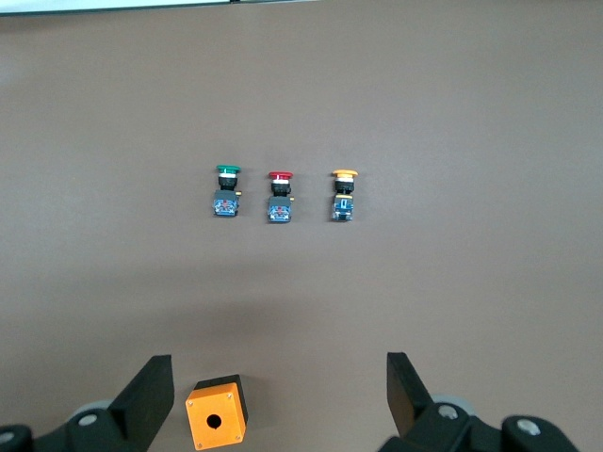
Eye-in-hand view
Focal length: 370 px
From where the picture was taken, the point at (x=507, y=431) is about 95 mm away.
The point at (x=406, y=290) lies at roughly 598 mm from the camera.
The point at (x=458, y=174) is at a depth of 591 mm.
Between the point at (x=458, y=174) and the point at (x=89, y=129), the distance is 601 mm.
